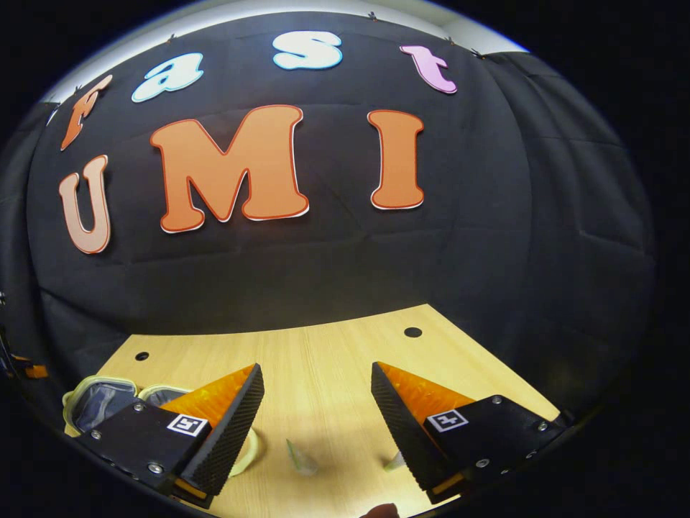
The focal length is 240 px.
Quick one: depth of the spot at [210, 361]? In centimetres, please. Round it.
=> 48 cm
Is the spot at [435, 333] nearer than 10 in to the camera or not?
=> No
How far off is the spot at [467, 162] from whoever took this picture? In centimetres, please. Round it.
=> 57 cm
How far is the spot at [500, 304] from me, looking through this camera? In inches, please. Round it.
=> 26 in
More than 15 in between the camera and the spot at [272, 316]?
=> Yes
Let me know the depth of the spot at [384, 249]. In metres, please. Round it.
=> 0.61 m
